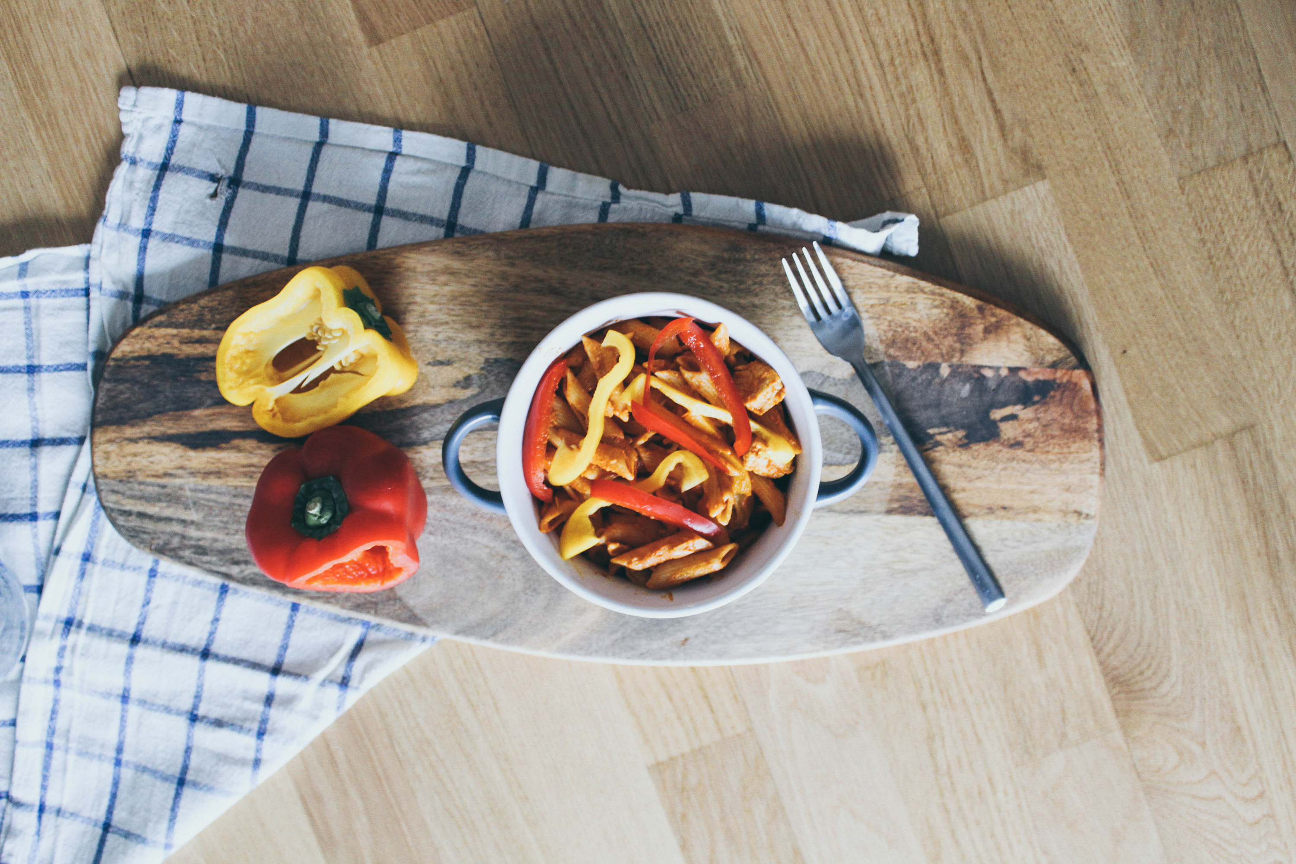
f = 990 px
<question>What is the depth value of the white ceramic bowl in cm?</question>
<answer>43.5 centimetres</answer>
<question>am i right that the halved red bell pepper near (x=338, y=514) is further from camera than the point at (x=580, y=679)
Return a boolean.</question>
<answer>false</answer>
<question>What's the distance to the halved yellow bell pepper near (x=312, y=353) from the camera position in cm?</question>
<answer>48.6 centimetres</answer>
